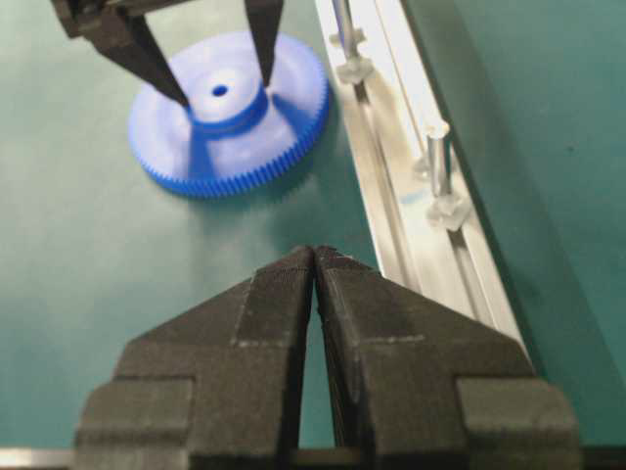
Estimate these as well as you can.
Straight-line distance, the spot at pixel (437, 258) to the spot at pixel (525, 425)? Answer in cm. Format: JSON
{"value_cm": 26.2}
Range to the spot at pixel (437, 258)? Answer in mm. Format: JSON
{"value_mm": 336}
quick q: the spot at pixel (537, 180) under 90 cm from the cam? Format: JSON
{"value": true}
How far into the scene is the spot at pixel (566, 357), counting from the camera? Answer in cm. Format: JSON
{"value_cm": 31.5}
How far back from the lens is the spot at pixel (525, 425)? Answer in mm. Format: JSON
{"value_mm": 78}
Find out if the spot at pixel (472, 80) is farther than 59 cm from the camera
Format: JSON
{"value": false}
